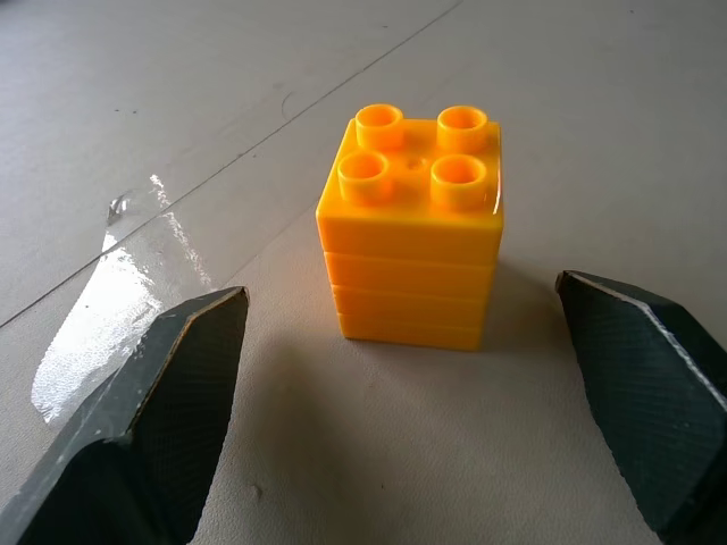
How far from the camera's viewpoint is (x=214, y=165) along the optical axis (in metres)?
0.15

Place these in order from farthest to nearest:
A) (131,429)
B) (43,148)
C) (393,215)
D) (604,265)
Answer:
1. (43,148)
2. (604,265)
3. (393,215)
4. (131,429)

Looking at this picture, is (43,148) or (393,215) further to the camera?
(43,148)

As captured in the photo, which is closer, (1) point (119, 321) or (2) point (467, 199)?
(2) point (467, 199)

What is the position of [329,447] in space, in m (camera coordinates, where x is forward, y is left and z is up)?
(0.090, 0.007, -0.035)

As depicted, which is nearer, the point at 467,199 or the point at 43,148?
the point at 467,199

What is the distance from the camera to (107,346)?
109mm

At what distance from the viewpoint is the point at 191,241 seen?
0.426 ft

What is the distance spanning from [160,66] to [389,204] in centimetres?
17.2

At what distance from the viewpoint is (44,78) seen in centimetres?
20.1

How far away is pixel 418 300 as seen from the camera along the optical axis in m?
0.09

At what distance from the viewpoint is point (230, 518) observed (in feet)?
0.27

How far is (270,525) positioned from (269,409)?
2.3cm

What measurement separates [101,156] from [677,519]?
0.611 ft

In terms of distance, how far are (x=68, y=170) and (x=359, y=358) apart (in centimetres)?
12.9

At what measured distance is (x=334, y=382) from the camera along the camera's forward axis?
0.10m

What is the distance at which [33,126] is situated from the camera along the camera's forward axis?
0.18m

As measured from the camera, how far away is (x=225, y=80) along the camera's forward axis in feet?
0.61

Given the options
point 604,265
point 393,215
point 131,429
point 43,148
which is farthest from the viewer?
point 43,148

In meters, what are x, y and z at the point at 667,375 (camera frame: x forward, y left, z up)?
(0.065, -0.044, -0.015)

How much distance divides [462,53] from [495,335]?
0.436 ft

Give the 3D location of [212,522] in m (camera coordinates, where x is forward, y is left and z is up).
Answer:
(0.082, 0.028, -0.046)

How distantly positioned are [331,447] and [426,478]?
0.02m
